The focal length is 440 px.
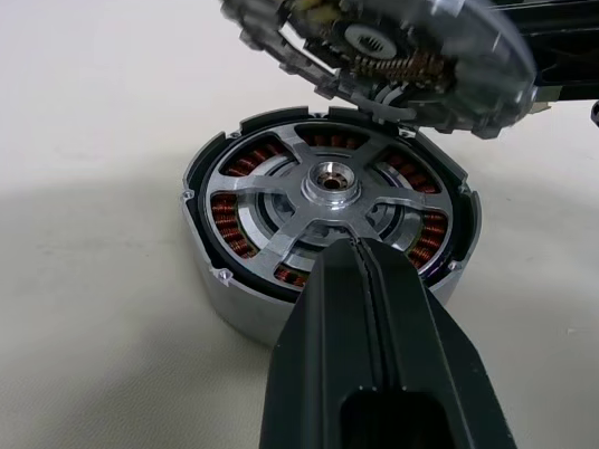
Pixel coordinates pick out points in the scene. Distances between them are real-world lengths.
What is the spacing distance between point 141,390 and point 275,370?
6.6 cm

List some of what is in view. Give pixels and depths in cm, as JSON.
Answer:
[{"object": "silver spoked rotor", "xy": [334, 196], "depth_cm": 12.9}]

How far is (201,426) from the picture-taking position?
0.358 ft

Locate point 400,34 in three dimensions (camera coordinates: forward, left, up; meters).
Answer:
(0.090, -0.021, 0.040)

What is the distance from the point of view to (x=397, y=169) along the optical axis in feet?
0.47

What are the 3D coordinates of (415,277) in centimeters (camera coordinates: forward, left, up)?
(7.1, -1.9, -0.9)

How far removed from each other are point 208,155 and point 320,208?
4.2 cm

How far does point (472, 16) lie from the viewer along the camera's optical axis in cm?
7.7

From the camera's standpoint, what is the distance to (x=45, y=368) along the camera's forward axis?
11.5 cm

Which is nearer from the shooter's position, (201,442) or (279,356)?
(279,356)

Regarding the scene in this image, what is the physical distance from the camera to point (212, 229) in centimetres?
12.3

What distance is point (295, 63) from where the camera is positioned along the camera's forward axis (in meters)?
0.12

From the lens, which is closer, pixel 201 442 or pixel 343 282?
pixel 343 282

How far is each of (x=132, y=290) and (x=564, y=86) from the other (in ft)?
0.44

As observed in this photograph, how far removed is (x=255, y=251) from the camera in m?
0.12

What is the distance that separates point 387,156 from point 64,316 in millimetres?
110

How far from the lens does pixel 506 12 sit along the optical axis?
9.1cm

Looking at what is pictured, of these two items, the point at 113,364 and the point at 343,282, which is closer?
the point at 343,282
